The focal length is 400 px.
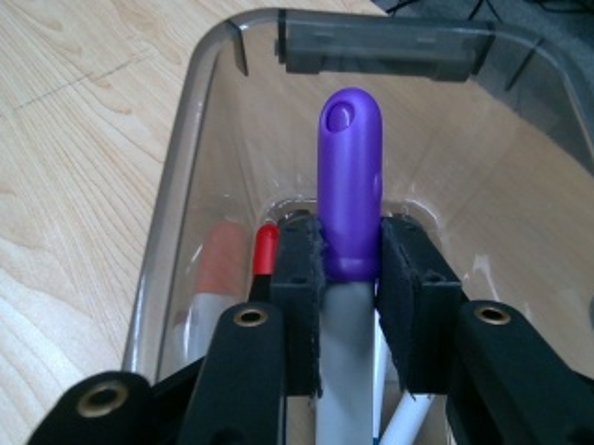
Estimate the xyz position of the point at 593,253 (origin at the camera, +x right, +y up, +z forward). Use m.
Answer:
(0.113, -0.012, 0.148)

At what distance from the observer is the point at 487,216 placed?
0.755 feet

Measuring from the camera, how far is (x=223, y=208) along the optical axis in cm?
18.3

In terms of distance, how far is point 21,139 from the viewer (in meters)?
0.299

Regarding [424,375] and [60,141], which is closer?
[424,375]

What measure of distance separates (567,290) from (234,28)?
0.594 feet

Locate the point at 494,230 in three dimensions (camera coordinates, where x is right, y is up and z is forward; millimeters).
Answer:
(113, -5, 226)

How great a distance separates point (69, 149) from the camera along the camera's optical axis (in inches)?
11.67

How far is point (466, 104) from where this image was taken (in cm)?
20.4

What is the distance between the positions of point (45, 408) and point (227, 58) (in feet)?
0.673

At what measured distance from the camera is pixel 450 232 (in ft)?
0.872

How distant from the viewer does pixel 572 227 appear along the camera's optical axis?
0.523 feet

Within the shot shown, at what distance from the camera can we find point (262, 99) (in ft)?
0.669

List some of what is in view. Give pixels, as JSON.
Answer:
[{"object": "clear plastic bin", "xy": [192, 139]}]

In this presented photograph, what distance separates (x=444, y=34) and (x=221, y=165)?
0.115 metres

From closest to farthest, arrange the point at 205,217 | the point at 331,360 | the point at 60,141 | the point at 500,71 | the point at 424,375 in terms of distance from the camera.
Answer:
the point at 424,375 → the point at 331,360 → the point at 205,217 → the point at 500,71 → the point at 60,141

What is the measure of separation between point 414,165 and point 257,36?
12.9 centimetres
